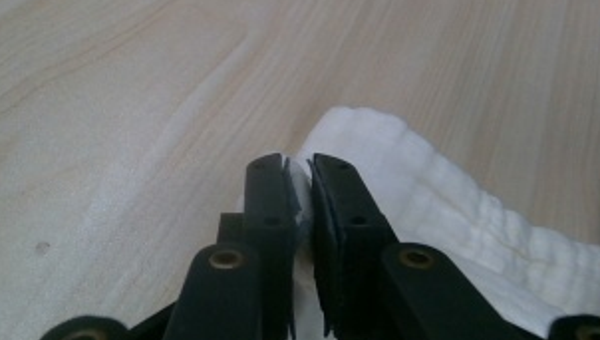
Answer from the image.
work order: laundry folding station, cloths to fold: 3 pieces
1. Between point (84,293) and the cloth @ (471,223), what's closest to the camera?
point (84,293)
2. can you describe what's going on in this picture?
a dark two-fingered gripper reaches in from the bottom of the view, with its fingers close together over a white, wrinkled cloth. the cloth lies on a pale wood-grain surface and runs off toward the right. the rest of the surface looks empty.
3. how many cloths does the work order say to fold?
the work order says to fold 3 pieces.
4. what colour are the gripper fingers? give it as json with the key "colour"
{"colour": "black"}
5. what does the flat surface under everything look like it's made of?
light wood or wood-look laminate
